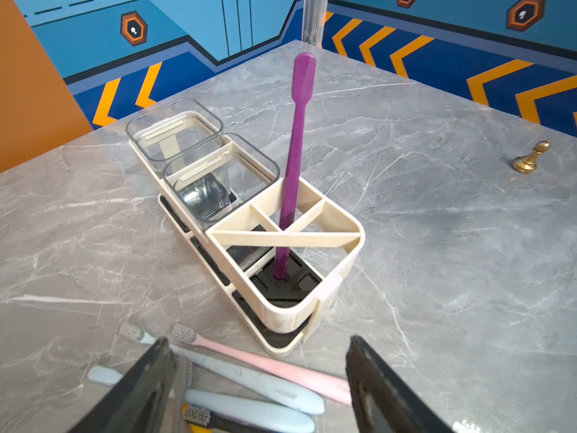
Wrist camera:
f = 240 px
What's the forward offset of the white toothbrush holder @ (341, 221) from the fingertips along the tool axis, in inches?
approximately 3.1 inches
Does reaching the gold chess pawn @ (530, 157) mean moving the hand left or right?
right
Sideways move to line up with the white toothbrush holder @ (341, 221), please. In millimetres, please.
53 millimetres to the right
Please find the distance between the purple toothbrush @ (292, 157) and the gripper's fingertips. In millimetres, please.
approximately 114 millimetres
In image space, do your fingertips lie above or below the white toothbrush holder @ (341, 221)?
below
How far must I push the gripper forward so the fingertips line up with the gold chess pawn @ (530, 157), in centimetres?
approximately 25.6 centimetres
